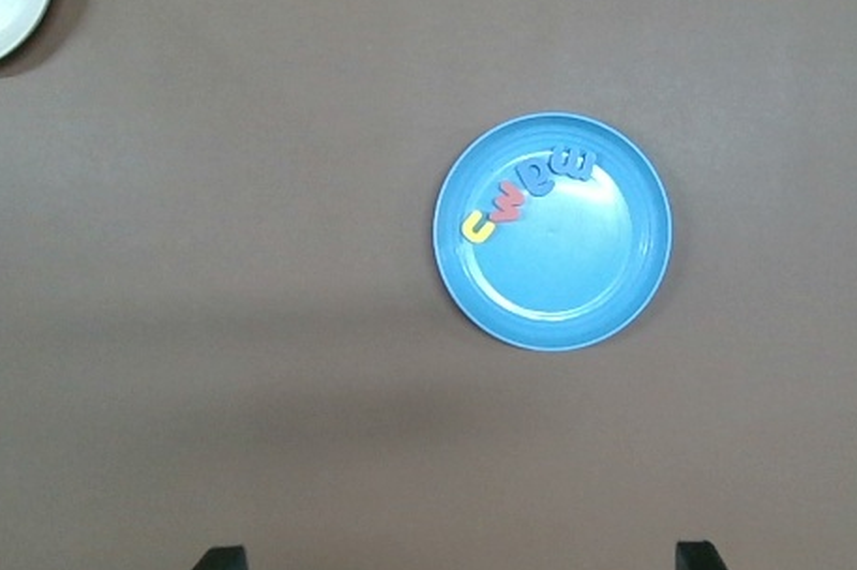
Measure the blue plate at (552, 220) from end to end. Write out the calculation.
Actual size ≈ 19.7 cm
Opposite edges: (552, 113), (552, 349)
Size in pixels = 349 − 113 = 236 px
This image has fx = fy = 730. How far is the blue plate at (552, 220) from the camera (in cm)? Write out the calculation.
Distance from the camera = focal length × actual size ÷ size in pixels = 730 × 19.7 ÷ 236 = 60.9 cm
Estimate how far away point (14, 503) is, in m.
0.659
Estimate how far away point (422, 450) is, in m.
0.648
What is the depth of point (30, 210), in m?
0.629
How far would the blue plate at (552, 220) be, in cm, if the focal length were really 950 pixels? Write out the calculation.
Distance from the camera = focal length × actual size ÷ size in pixels = 950 × 19.7 ÷ 236 = 79.3 cm
